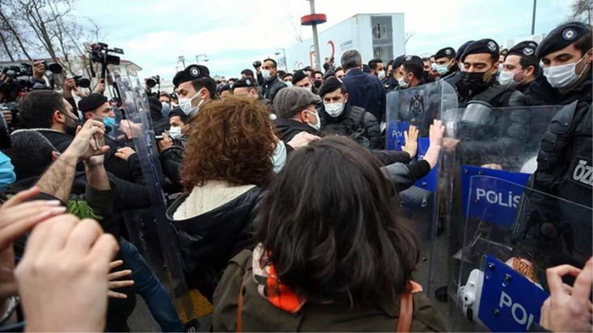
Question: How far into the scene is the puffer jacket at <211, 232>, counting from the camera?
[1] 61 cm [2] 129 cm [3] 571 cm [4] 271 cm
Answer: [2] 129 cm

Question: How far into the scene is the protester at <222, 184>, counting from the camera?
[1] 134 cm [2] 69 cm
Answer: [1] 134 cm

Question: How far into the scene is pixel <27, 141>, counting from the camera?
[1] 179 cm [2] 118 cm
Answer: [1] 179 cm

